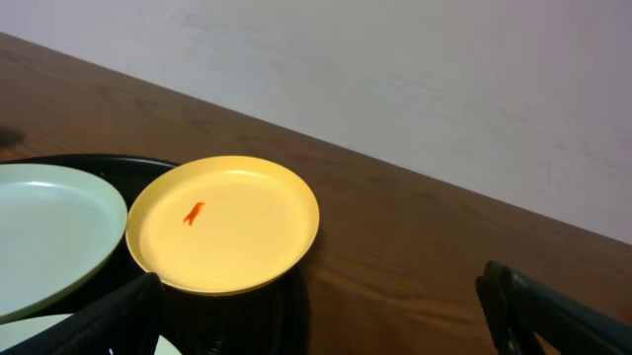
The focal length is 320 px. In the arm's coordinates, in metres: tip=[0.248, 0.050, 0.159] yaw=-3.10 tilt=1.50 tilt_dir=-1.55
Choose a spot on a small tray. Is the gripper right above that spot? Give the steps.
Small tray: pixel (253, 321)
Where the gripper would land: below the picture
Offset right in the picture ≈ -0.010 m
Offset up in the picture ≈ 0.105 m
Picture right, in the arm's axes = (cos(yaw), sin(yaw)) = (cos(-3.10), sin(-3.10)) = (-0.999, -0.042)
Picture up, in the arm's axes = (-sin(yaw), cos(yaw)) = (0.042, -0.999)
Move = offset right × picture right + offset up × picture up = -0.010 × (-0.999, -0.042) + 0.105 × (0.042, -0.999) = (0.014, -0.104) m
Target = tip + move = (0.248, 0.050) + (0.014, -0.104) = (0.262, -0.054) m
Distance to move = √(0.014² + (-0.104)²) = 0.105 m
Lined up (within 0.02 m)? 0.105 ≥ 0.02, so no
